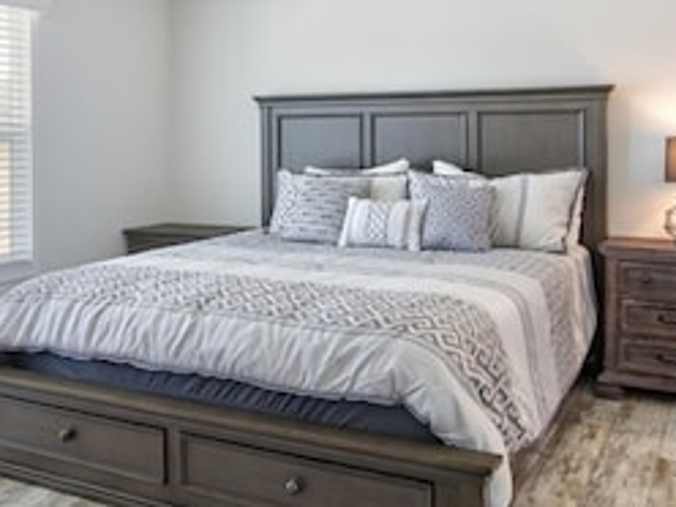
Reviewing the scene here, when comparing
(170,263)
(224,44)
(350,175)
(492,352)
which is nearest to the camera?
(492,352)

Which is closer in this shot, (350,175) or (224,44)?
(350,175)

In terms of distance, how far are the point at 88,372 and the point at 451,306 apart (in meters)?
1.33

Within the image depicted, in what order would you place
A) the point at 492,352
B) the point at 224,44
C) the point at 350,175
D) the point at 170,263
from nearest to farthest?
the point at 492,352 < the point at 170,263 < the point at 350,175 < the point at 224,44

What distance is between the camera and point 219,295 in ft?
9.35

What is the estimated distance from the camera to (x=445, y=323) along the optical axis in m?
2.55

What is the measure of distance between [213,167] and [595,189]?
8.35 feet

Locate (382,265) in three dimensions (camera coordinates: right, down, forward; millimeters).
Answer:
(186, 38, 3419)

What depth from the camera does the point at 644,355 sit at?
3.97 metres

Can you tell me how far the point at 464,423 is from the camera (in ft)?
7.60

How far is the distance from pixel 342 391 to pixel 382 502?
335 millimetres

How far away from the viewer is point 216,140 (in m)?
5.48

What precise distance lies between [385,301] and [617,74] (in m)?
2.32

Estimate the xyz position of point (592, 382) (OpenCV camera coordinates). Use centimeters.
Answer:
(130, 64, 430)

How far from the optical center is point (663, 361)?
155 inches

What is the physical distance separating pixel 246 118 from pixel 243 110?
6 cm

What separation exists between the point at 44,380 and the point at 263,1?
10.2 ft

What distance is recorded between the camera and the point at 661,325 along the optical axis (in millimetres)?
3916

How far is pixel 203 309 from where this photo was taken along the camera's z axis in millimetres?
2767

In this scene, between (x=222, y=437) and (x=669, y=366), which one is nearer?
(x=222, y=437)

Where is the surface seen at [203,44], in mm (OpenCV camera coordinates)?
(-937, -1453, 5441)

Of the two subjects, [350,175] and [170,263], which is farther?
[350,175]

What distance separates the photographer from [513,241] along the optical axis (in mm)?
4076
